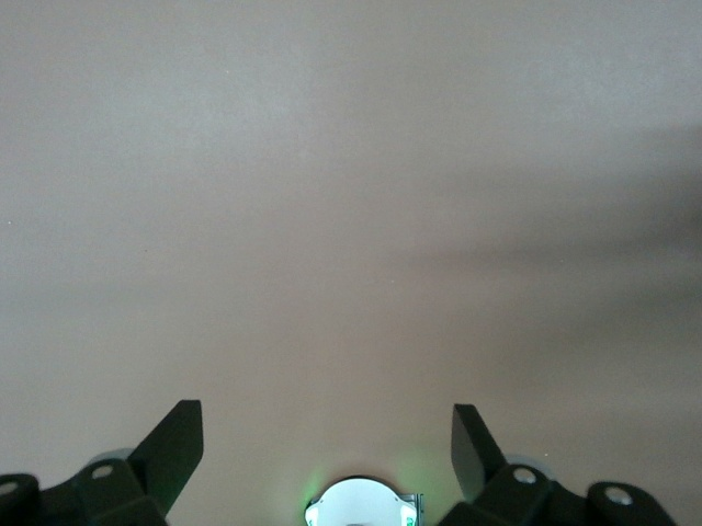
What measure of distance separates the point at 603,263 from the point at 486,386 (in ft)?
0.787

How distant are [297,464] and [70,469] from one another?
39.0 centimetres

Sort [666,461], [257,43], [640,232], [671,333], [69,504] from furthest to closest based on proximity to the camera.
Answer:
[666,461]
[671,333]
[640,232]
[257,43]
[69,504]

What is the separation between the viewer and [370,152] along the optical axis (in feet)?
1.801

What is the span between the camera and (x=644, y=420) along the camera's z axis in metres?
0.640

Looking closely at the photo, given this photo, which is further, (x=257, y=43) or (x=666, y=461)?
(x=666, y=461)

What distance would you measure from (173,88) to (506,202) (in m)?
0.453

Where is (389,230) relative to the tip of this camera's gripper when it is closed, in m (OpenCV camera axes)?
(0.058, -0.112, 0.412)

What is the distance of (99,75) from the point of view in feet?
1.758

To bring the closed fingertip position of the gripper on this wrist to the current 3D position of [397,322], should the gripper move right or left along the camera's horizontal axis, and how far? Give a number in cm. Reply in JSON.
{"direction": "right", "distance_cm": 7.3}

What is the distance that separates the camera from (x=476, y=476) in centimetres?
12.1

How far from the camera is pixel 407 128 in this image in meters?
0.539

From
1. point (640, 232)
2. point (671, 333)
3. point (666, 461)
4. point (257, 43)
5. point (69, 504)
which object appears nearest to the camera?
point (69, 504)

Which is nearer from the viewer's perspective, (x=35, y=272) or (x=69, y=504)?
(x=69, y=504)

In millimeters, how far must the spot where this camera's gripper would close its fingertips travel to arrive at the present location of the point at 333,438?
552

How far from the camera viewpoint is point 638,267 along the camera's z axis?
57.6 cm

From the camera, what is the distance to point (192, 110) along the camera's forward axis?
0.543m

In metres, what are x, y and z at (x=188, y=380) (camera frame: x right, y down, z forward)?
(-0.258, 0.175, 0.656)

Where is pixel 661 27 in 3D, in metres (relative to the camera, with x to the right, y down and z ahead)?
(0.359, -0.280, 0.494)

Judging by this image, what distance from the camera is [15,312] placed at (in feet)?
2.083

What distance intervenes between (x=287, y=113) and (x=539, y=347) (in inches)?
18.81

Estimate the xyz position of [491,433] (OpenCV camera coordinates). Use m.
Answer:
(0.214, 0.258, 0.658)

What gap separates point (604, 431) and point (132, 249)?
2.478 ft

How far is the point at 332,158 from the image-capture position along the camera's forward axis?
1.814ft

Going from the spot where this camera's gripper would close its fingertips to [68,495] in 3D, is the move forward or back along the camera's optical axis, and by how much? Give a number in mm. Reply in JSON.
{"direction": "back", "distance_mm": 62}

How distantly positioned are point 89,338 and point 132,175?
263 millimetres

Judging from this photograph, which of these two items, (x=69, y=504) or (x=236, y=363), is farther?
(x=236, y=363)
